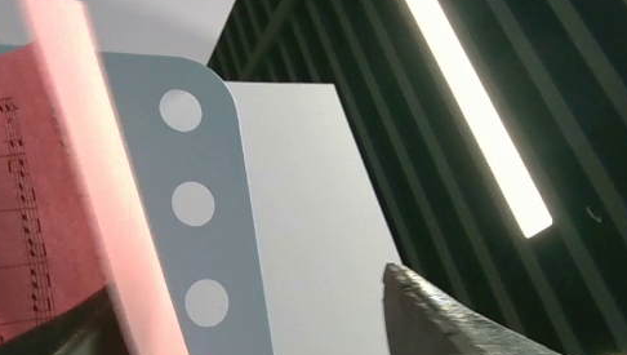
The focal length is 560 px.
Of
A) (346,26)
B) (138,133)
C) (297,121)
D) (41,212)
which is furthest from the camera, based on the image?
(346,26)

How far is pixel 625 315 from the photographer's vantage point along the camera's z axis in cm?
143.1

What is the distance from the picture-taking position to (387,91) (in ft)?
7.49

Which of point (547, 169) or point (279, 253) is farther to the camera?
point (547, 169)

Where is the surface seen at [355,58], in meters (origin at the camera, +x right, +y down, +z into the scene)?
(0.171, -0.498, 2.410)

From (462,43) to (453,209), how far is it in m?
0.56

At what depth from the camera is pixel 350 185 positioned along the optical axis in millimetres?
939

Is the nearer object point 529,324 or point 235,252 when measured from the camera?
point 235,252

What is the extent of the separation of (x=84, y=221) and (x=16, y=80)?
56mm

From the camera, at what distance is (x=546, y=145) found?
1.65 meters

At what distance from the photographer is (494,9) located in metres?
1.76

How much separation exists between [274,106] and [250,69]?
2.33m

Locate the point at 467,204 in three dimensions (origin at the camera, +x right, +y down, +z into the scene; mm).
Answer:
(500, 91, 1871)

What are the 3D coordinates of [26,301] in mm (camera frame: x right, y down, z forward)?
(-103, 44, 191)

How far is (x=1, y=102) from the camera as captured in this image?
7.64 inches

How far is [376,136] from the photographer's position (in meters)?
2.31

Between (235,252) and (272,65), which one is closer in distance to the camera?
(235,252)

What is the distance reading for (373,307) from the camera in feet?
2.77

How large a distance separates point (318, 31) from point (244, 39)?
74.8 cm

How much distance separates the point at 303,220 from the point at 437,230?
123.6 cm

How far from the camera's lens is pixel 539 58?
1.66 m

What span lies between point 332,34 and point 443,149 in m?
0.88

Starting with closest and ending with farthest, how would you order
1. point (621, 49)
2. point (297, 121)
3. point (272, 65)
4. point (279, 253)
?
point (279, 253) → point (297, 121) → point (621, 49) → point (272, 65)
